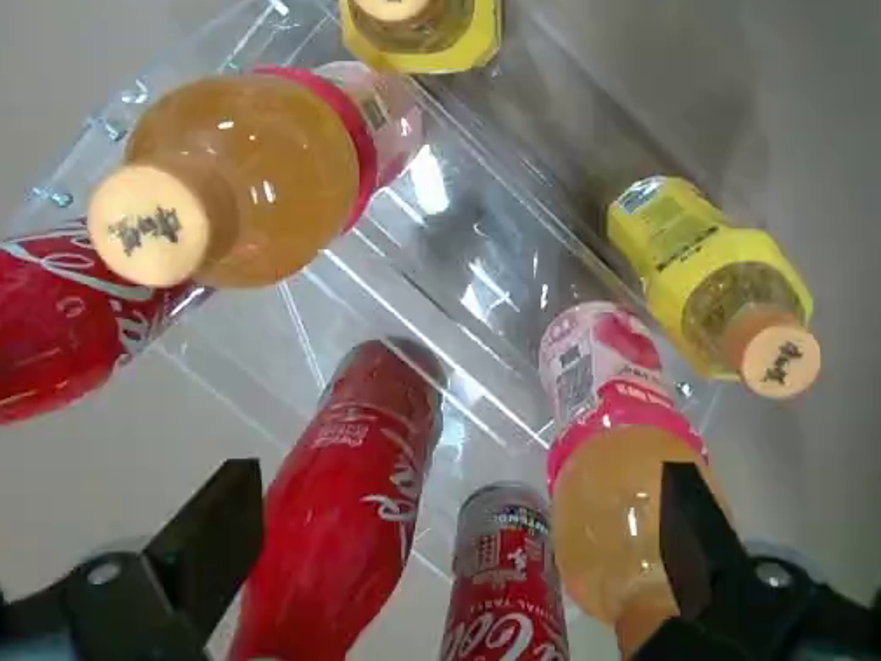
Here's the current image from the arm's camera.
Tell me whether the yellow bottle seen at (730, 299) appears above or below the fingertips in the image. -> above
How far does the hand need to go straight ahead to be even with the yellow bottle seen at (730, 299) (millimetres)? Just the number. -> 117
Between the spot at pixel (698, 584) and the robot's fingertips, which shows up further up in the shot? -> the robot's fingertips
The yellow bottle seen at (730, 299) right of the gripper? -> yes
